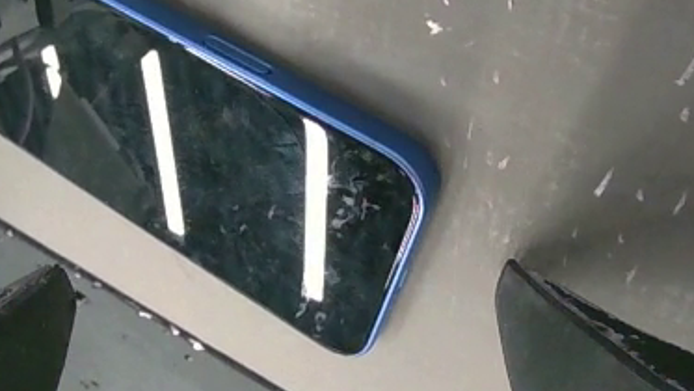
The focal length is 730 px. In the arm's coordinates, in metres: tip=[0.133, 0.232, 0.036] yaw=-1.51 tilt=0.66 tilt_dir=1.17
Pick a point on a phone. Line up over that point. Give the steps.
Phone: at (293, 194)
Spot straight below the gripper: (340, 227)
Gap right in the image ≈ -0.013 m
Gap up in the image ≈ 0.004 m
Image right, in the arm's axes = (cos(yaw), sin(yaw)) = (cos(-1.51), sin(-1.51)) = (0.061, -0.998)
Image up, in the arm's axes = (-sin(yaw), cos(yaw)) = (0.998, 0.061)
Move = gap right × image right + gap up × image up = -0.013 × (0.061, -0.998) + 0.004 × (0.998, 0.061) = (0.003, 0.013) m
Target = tip + move = (0.133, 0.232) + (0.003, 0.013) = (0.136, 0.245) m
Distance to move = √(0.003² + 0.013²) = 0.013 m
Already lined up (within 0.02 m)? 0.013 < 0.02, so yes
